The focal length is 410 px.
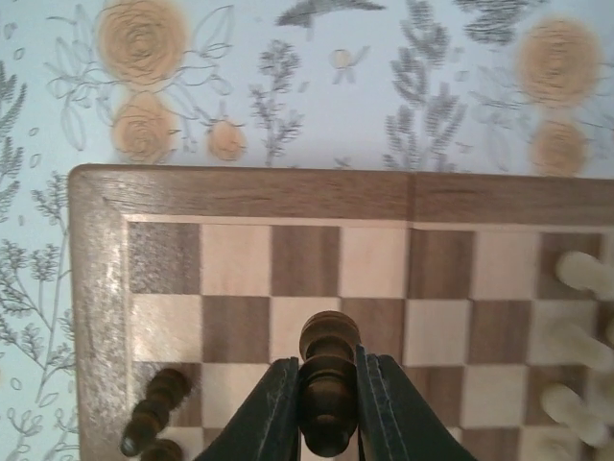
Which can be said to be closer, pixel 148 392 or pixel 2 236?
pixel 148 392

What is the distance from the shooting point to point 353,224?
0.175 metres

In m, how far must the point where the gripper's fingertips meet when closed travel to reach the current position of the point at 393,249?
0.091

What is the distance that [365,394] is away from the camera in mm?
70

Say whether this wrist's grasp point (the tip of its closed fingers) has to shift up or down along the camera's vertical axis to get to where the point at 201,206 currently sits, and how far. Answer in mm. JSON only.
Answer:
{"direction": "up", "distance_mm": 45}

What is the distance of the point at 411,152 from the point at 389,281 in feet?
0.208

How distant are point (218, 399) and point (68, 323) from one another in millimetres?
85

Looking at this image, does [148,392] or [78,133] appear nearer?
[148,392]

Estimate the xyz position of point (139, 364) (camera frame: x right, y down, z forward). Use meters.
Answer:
(-0.073, 0.059, 0.182)

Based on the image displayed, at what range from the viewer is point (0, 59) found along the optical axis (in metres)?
0.190

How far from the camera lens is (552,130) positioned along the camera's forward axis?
194 millimetres

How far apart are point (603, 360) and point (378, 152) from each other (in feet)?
0.424

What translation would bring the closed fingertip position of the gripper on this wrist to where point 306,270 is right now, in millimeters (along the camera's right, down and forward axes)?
(-7, -18, 82)

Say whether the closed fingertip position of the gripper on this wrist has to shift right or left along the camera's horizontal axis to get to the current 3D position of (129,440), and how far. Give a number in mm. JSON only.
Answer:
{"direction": "left", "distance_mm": 68}

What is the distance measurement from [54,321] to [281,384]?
17.8 cm

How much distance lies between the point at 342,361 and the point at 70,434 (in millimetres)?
195

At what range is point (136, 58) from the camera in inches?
7.48

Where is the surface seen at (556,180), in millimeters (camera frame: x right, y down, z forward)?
(109, -22, 173)

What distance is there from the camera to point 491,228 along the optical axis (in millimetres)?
175

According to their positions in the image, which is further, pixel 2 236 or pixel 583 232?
pixel 2 236

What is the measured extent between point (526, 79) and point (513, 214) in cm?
6.9

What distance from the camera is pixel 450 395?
0.183 m

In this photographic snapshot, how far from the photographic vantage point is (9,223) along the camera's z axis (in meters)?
0.199

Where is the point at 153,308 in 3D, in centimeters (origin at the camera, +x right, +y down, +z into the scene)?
(-6.5, 3.4, 17.9)

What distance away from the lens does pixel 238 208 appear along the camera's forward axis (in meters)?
0.175
